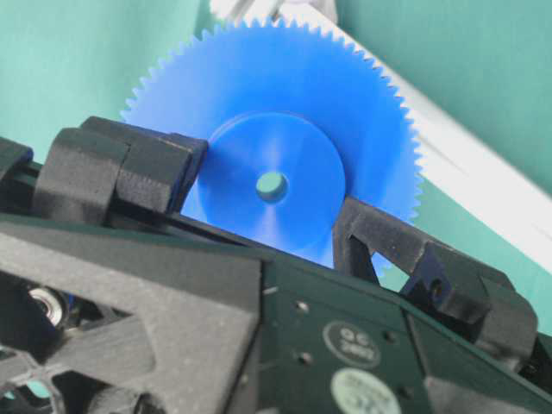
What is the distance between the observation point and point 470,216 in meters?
0.315

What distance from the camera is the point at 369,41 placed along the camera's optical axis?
0.965 feet

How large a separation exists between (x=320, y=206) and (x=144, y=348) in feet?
0.322

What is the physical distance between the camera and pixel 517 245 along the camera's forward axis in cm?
31.7

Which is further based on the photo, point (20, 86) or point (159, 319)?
point (20, 86)

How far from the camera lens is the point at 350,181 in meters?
0.187

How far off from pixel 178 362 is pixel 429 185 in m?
0.245

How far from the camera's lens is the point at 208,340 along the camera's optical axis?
0.293 feet

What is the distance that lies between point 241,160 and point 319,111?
30 mm

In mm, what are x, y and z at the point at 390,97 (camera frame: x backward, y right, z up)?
(-181, 38, 38)

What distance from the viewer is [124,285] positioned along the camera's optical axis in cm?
9.1

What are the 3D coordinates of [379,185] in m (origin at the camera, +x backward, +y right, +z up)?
(-0.188, 0.036, 0.010)

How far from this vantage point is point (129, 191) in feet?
0.397

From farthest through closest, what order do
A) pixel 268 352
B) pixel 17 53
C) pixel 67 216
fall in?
pixel 17 53 → pixel 67 216 → pixel 268 352

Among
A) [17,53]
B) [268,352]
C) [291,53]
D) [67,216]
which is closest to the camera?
[268,352]

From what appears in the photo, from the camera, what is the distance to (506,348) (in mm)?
126

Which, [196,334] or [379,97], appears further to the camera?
[379,97]

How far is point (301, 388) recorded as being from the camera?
0.256ft

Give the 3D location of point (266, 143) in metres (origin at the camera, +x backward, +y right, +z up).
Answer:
(-0.176, -0.002, 0.022)

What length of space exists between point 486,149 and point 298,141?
0.160 meters

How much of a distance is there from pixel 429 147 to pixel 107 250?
0.771ft

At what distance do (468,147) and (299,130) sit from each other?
0.153 meters
